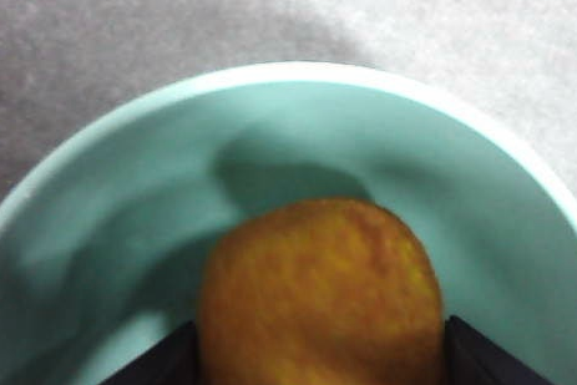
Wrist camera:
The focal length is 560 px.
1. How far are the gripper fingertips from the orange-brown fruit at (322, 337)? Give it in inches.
1.0 inches
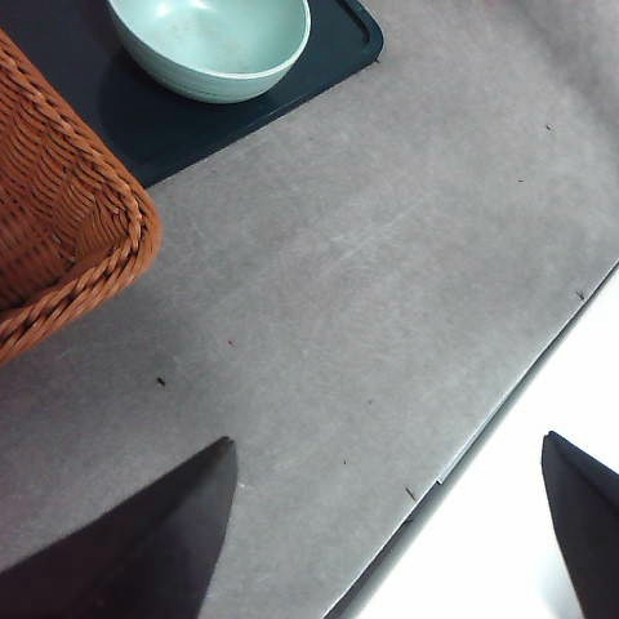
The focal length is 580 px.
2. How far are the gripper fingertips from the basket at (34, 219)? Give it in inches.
10.9 inches
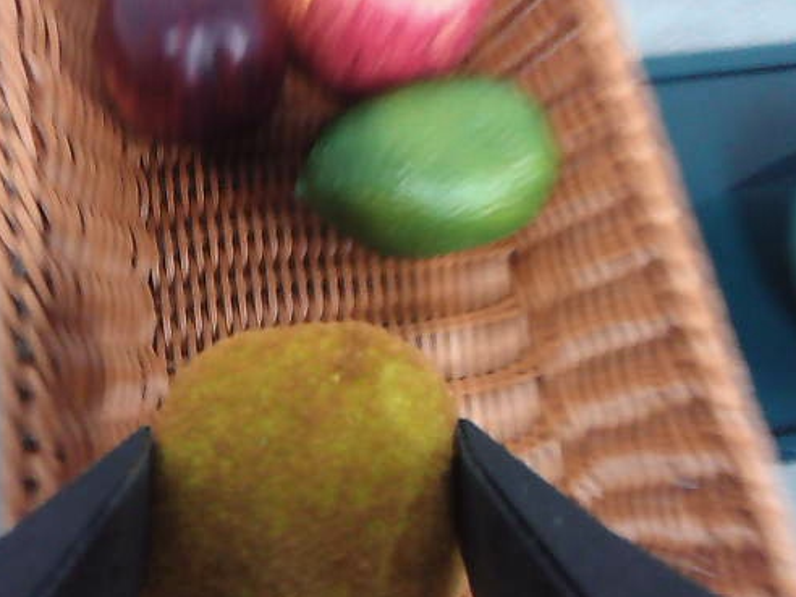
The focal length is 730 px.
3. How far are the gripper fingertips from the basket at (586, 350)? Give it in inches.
5.6 inches
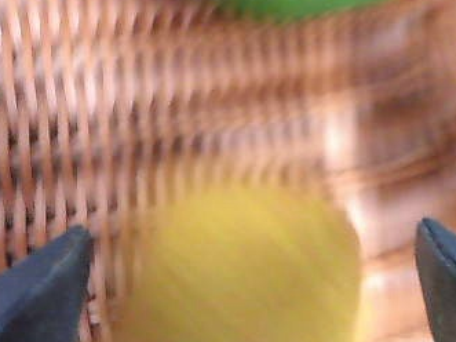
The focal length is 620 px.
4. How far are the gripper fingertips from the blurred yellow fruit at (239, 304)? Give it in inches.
0.5 inches
